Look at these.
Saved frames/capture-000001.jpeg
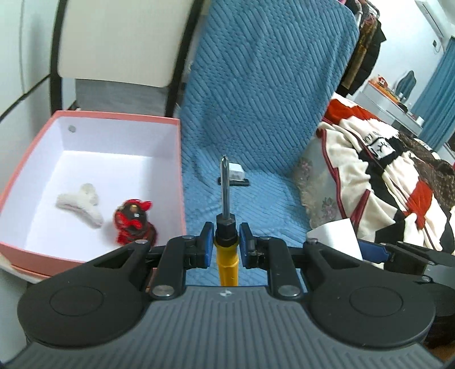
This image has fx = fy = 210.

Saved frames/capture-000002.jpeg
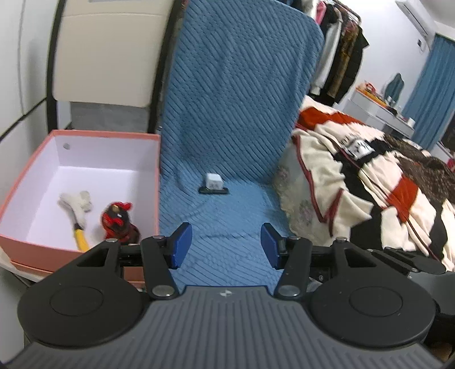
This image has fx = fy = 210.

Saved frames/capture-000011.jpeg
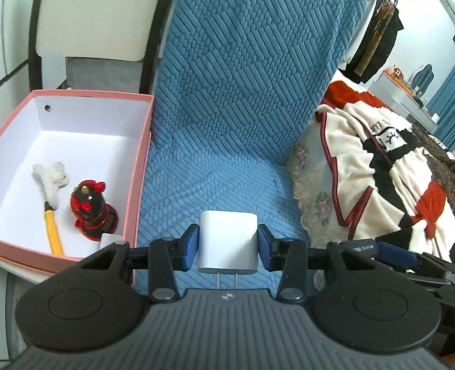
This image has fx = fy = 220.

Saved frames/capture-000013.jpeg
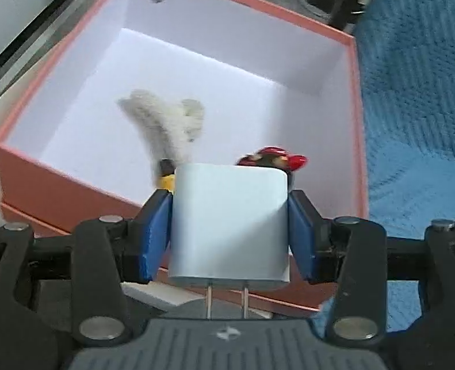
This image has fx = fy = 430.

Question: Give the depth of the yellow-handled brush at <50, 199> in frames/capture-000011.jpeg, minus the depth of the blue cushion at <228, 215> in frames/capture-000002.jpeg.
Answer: -9.5 inches.

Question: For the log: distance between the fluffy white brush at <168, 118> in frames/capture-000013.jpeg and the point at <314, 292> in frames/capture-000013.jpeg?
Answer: Approx. 9.5 inches.

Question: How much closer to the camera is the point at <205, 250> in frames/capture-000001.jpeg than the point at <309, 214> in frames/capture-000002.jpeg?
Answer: 15.6 inches.

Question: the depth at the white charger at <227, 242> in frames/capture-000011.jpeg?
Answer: Approx. 5.5 inches.

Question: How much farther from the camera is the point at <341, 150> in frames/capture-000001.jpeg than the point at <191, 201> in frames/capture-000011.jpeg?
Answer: 3.9 inches.

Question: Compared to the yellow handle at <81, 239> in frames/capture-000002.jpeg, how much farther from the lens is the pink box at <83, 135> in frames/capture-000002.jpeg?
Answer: Approx. 4.4 inches.

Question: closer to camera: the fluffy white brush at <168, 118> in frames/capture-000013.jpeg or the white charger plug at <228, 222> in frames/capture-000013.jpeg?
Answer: The white charger plug.

